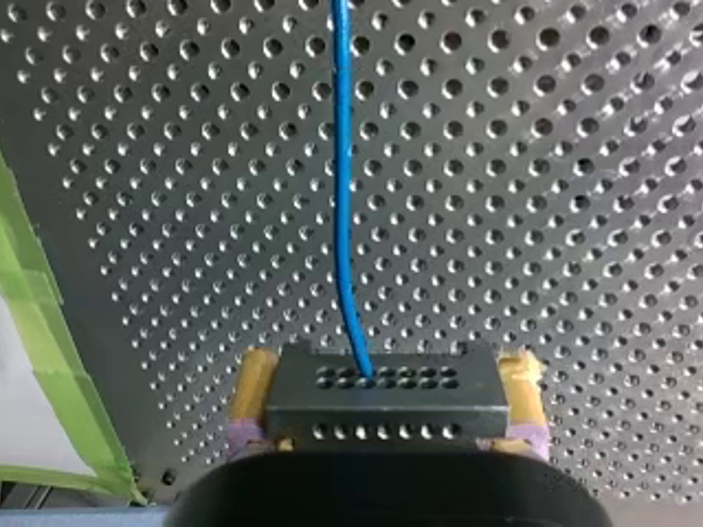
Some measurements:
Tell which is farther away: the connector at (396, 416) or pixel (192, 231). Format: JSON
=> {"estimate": "pixel (192, 231)"}
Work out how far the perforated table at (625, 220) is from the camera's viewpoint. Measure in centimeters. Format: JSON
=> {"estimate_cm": 31.9}
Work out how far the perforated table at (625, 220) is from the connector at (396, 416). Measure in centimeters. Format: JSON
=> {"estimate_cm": 24.9}
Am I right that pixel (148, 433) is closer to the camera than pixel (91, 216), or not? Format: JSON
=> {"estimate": false}
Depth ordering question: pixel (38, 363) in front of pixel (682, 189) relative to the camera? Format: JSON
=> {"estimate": false}
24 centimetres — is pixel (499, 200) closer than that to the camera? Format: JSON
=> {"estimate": false}
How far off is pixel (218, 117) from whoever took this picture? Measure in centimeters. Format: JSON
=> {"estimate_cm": 32.9}
